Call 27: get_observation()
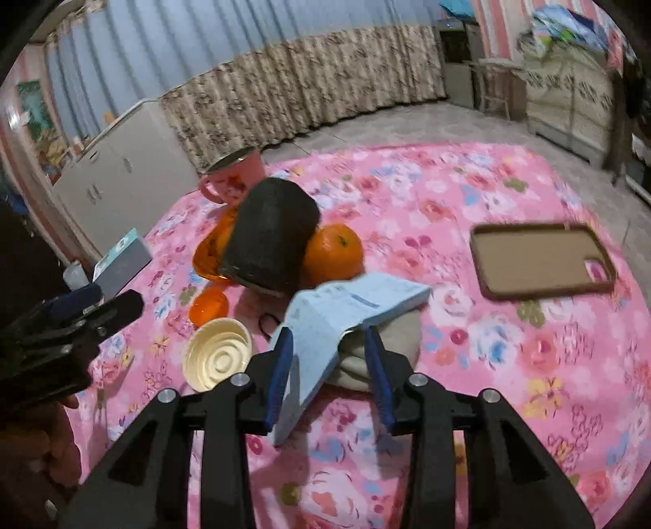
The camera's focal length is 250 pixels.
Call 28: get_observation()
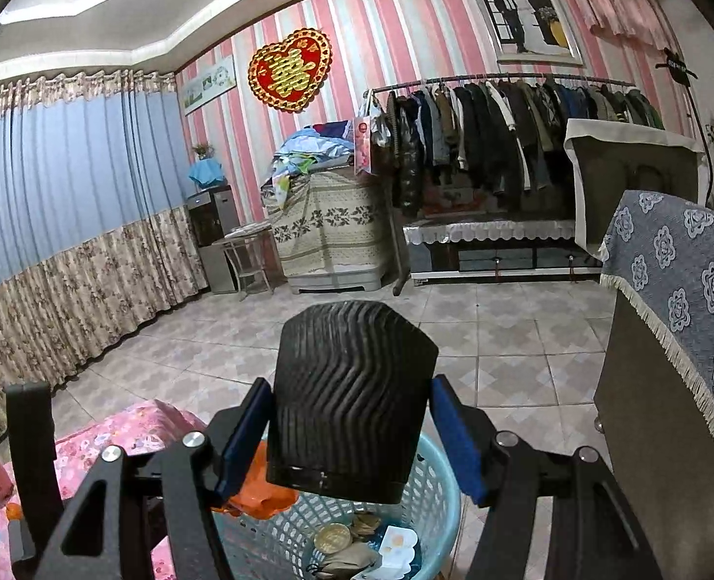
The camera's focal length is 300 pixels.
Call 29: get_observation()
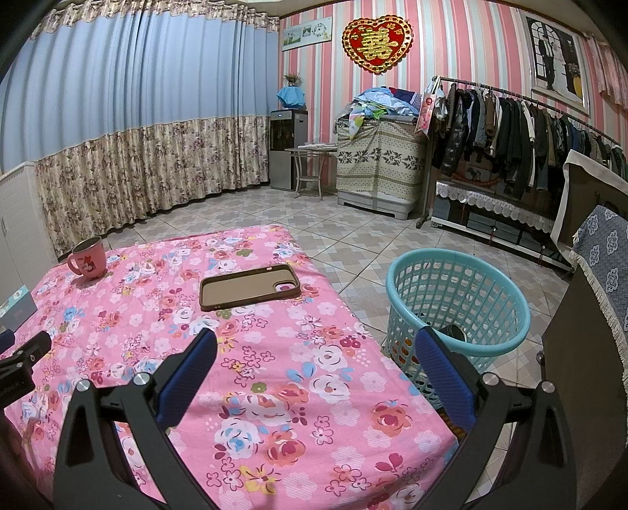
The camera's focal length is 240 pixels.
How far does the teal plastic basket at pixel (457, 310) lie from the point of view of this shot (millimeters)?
about 437 mm
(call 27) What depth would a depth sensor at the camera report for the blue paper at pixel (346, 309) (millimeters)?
about 138 mm
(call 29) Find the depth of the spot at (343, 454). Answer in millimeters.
about 152 mm
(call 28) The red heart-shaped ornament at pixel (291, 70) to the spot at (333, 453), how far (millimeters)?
about 2944 mm
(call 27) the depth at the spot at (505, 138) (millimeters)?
about 1312 mm
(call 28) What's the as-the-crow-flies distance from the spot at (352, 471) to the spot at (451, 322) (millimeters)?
about 1486 mm
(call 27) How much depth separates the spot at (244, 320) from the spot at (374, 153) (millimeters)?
about 143 mm
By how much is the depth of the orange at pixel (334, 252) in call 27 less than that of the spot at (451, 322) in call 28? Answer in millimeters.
1311 mm
